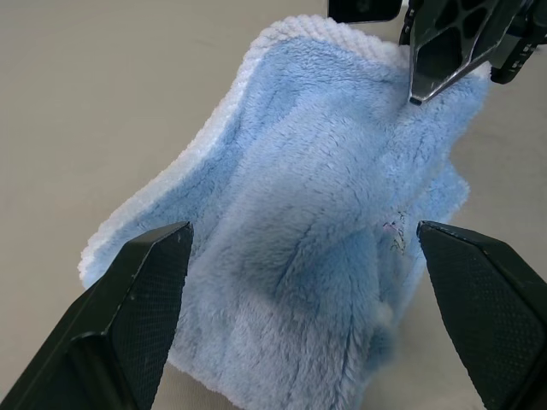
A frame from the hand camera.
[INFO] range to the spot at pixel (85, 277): 5 inches
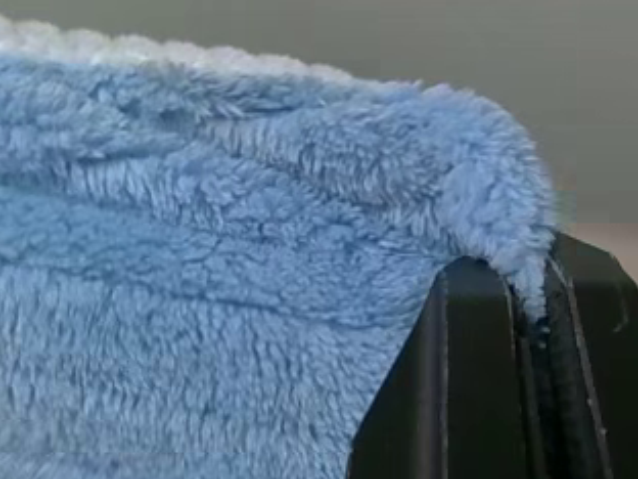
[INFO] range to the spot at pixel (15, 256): 4 inches
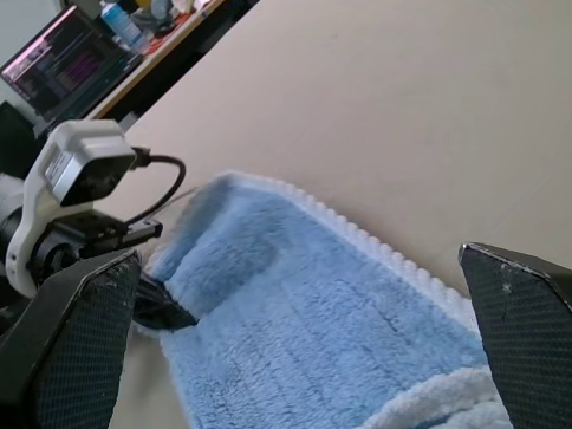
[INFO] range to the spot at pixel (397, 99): 11 inches
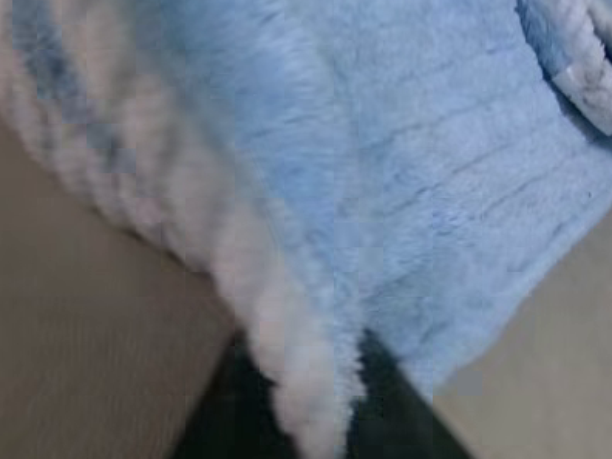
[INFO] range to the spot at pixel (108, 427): 3 inches
